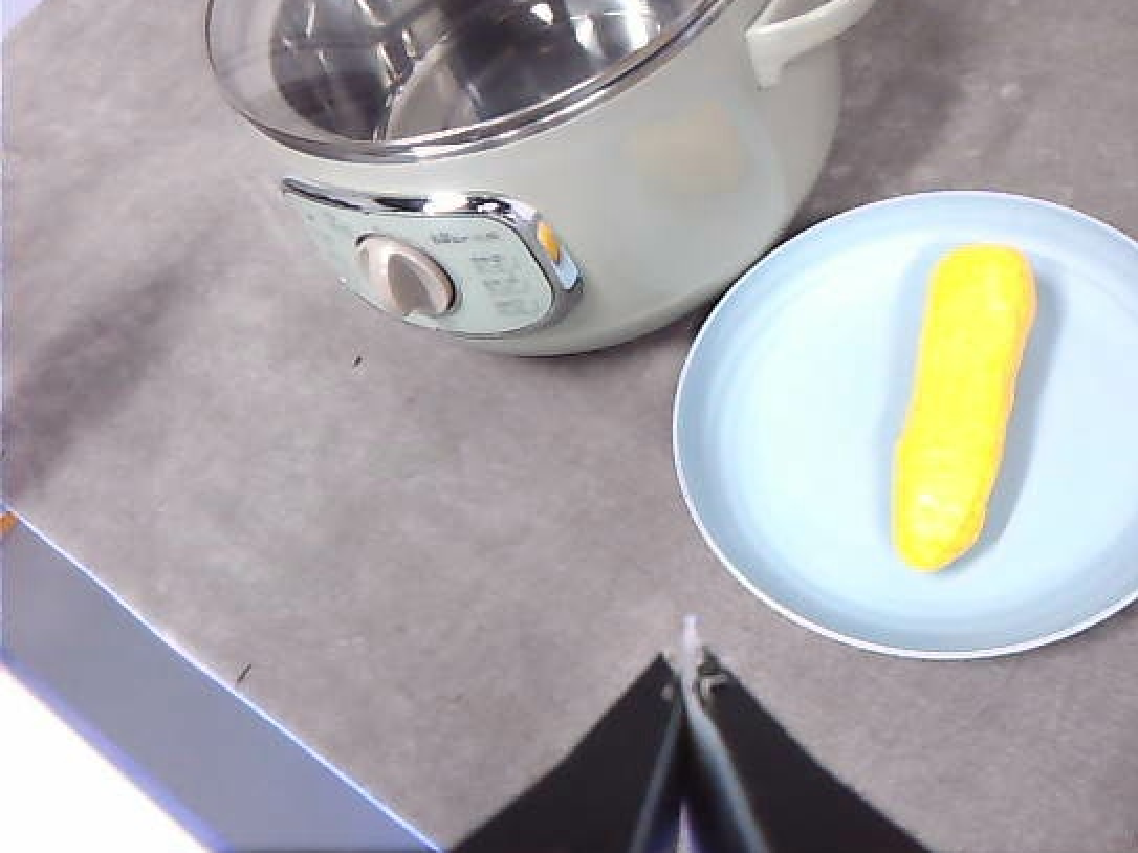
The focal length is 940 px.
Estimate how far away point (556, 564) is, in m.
0.387
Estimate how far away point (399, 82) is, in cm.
44.7
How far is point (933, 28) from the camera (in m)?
0.473
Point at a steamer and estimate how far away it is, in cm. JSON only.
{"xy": [629, 181], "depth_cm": 33.8}
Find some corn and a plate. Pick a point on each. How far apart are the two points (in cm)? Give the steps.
Corn: at (960, 401), depth ≈ 33.6 cm
Plate: at (776, 443), depth ≈ 38.3 cm
Gap across the image ≈ 6.2 cm
Depth gap = 38.3 - 33.6 = 4.7 cm
Total distance = √(gap across the image² + depth gap²) = √(6.2² + 4.7²) = 7.8 cm
